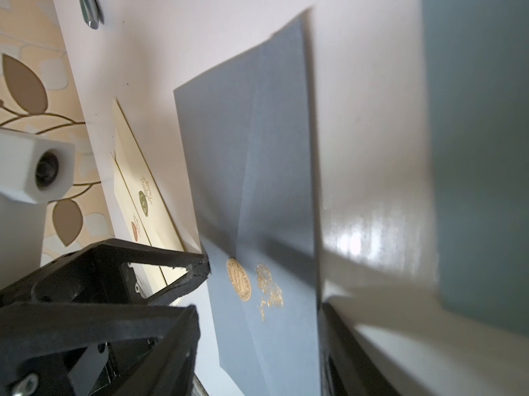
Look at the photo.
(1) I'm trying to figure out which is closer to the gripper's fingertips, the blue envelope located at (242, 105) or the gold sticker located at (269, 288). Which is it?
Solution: The gold sticker.
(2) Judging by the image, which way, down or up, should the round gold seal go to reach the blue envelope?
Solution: Up.
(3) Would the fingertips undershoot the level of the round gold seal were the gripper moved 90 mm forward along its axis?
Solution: No.
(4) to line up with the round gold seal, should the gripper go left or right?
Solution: Left.
